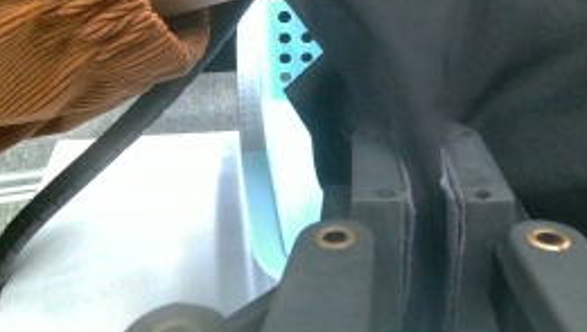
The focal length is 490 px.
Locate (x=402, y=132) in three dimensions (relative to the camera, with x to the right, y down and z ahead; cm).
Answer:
(2.1, -0.7, 9.3)

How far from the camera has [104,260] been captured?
0.278 m

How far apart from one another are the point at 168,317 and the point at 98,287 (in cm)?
22.4

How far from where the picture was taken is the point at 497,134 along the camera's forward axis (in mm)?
113

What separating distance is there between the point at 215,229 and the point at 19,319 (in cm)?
9.7

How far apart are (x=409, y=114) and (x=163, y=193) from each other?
241mm

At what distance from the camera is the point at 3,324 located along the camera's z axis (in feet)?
0.845

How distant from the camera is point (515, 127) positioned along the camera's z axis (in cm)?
11.3

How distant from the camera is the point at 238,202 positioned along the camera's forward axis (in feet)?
0.988

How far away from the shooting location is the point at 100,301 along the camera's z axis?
0.260 m

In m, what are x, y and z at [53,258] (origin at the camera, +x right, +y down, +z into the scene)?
(-0.124, 0.048, 0.281)

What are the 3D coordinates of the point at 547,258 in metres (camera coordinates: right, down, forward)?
(0.034, 0.012, 0.062)

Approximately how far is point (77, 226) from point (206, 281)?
85mm

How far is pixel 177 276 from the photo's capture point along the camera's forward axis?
268 millimetres

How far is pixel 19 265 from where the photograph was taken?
0.919 feet

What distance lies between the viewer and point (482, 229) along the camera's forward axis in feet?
0.242

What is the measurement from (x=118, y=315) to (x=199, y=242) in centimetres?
5.2
